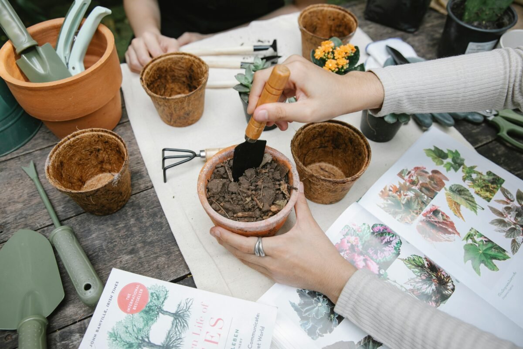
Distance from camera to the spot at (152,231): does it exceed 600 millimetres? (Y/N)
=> N
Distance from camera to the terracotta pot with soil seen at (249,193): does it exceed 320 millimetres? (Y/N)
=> Y
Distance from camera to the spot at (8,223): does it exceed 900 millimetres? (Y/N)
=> N
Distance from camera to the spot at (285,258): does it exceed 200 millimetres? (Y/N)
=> Y
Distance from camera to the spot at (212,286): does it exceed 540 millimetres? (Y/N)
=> N
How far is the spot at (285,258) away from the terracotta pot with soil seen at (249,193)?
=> about 7.9 centimetres
